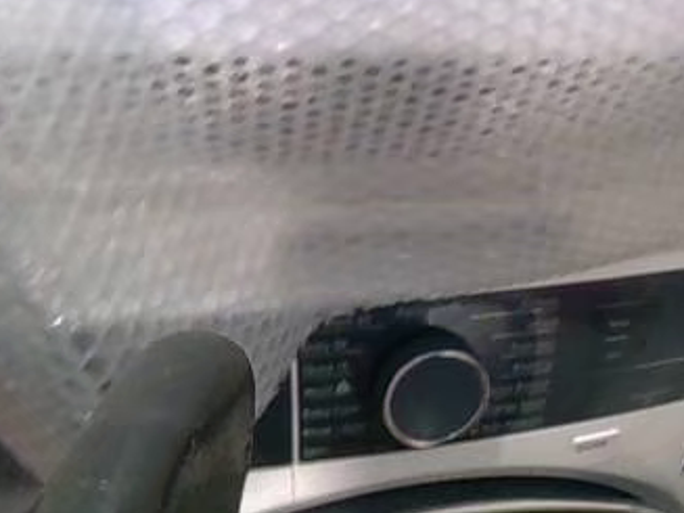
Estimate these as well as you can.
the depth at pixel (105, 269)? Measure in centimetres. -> 24.9 centimetres
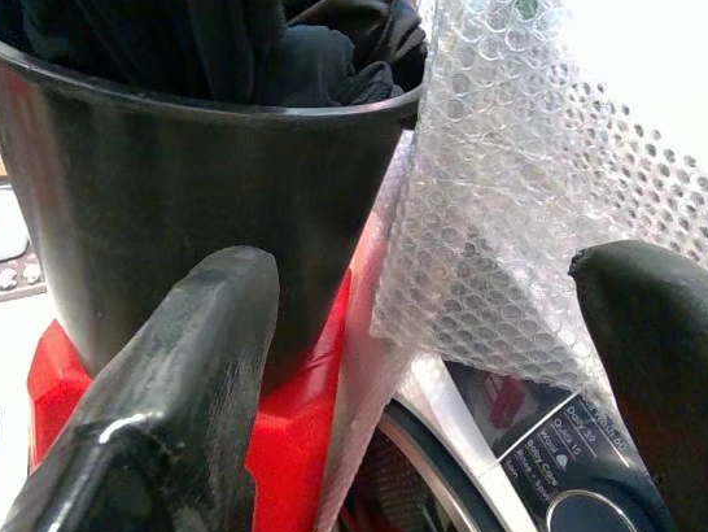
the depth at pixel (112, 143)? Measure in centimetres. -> 23.6 centimetres
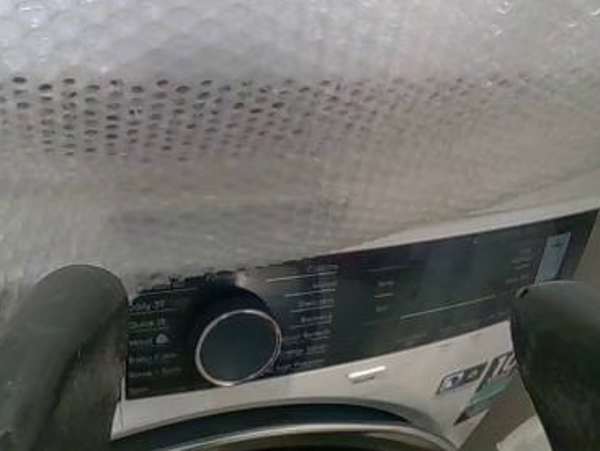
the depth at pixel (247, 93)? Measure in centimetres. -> 21.7 centimetres
